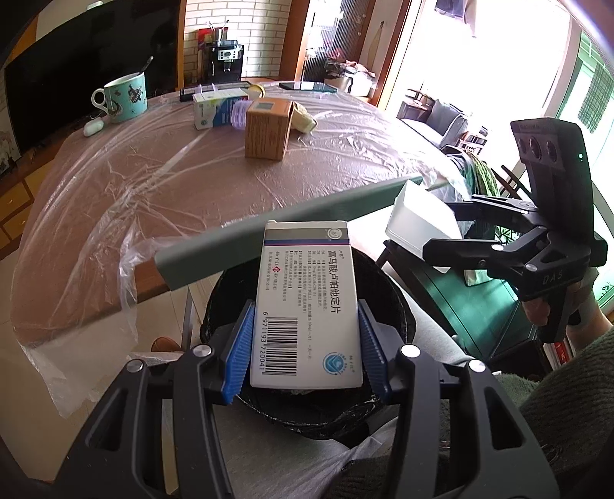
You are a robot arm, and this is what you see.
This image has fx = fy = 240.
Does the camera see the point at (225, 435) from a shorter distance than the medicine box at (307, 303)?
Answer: no
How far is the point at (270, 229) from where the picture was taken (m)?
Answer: 0.141 metres or so.
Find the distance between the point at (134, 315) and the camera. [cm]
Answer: The depth is 13.5 centimetres.
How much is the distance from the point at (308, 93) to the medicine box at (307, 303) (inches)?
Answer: Around 19.8 inches, point to point.
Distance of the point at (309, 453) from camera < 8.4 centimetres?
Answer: no
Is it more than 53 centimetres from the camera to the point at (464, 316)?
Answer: yes
